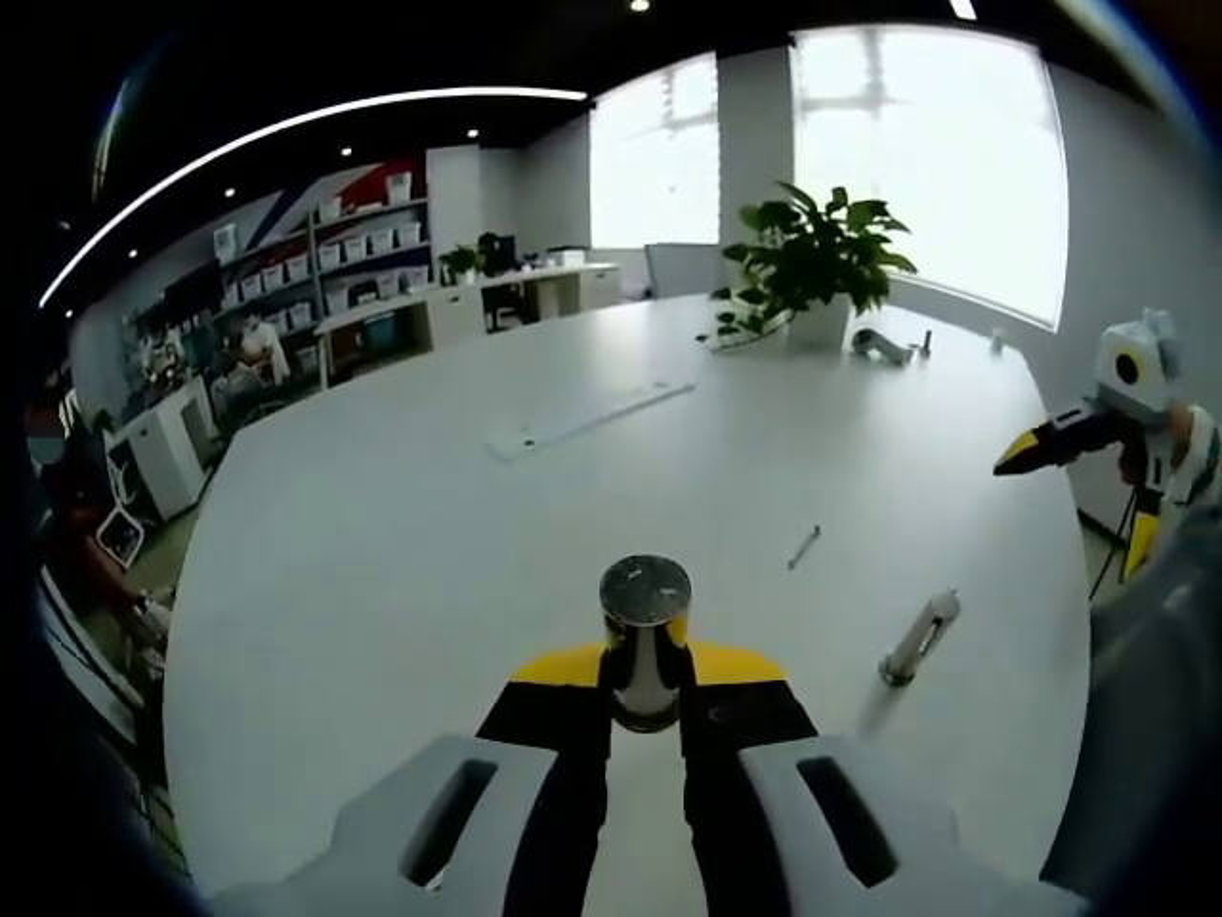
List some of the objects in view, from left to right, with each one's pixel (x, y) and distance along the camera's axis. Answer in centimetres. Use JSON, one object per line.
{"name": "white storage bin", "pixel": [329, 255], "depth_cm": 301.5}
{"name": "white storage bin", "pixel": [337, 298], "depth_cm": 334.1}
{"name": "white storage bin", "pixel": [354, 247], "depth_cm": 316.9}
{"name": "white storage bin", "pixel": [398, 186], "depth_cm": 315.3}
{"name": "white storage bin", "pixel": [409, 234], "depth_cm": 354.3}
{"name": "white storage bin", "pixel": [415, 277], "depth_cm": 384.9}
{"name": "white desk", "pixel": [447, 316], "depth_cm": 236.7}
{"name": "green potted plant", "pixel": [461, 264], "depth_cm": 263.2}
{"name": "green potted plant", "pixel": [802, 272], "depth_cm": 70.0}

